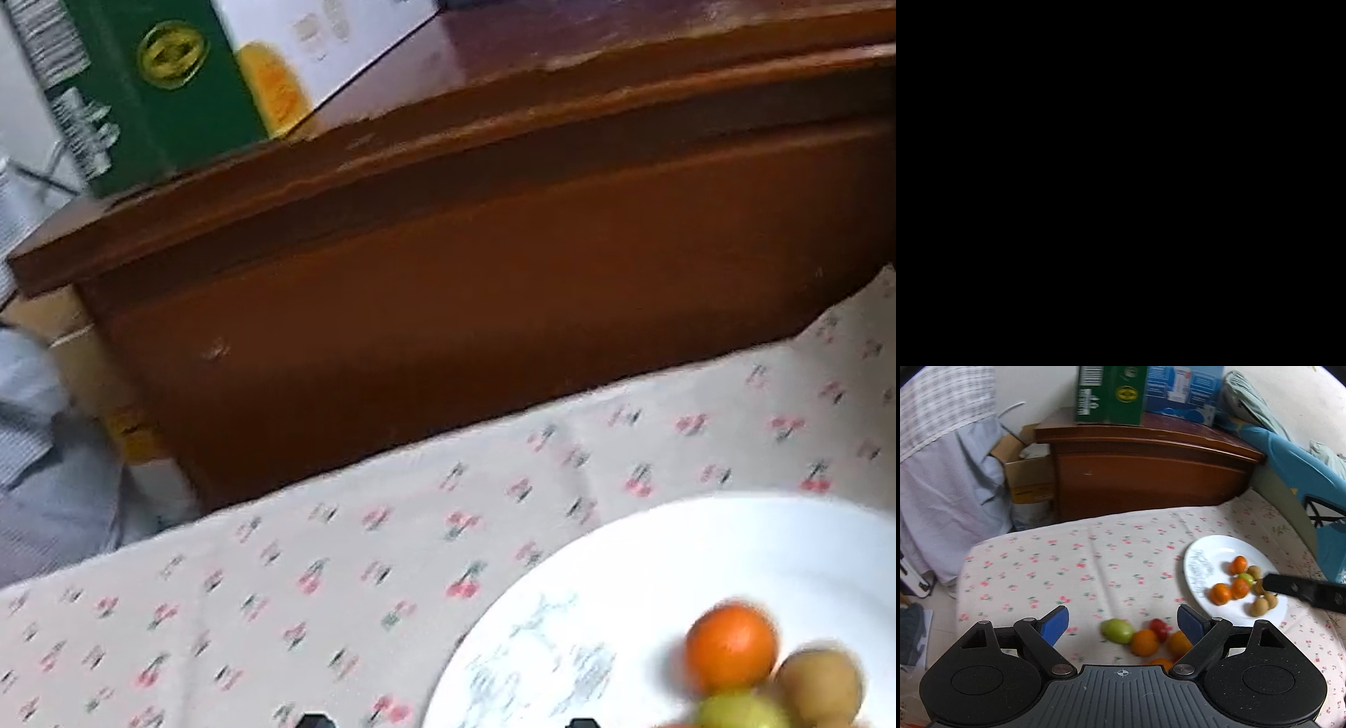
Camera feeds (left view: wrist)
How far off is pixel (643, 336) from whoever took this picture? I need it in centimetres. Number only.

43.5

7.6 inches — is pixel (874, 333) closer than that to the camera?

no

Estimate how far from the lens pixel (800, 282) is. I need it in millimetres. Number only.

405

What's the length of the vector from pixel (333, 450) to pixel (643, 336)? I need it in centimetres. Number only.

18.8

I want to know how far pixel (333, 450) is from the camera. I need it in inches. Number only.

19.6

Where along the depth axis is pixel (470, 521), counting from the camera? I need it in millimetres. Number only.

380

